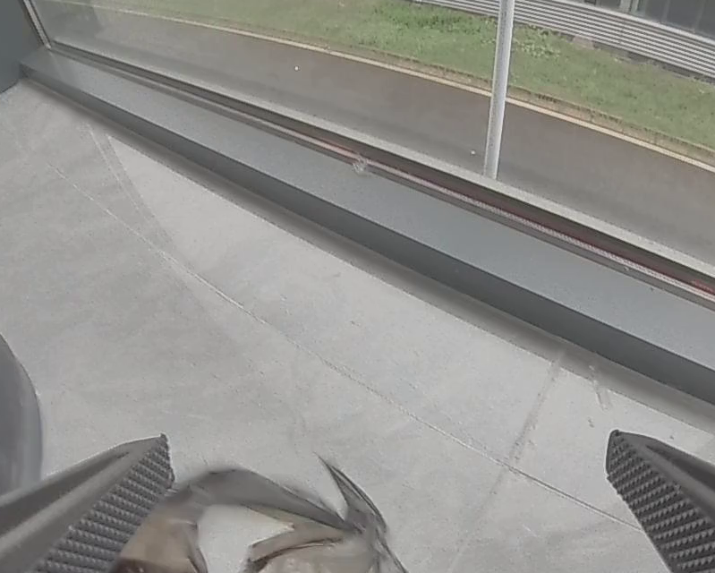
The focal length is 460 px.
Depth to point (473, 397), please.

38.4 cm

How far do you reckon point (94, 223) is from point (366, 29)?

41.9 cm

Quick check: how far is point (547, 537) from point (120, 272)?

49.1 cm

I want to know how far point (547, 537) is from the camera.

31.5 cm

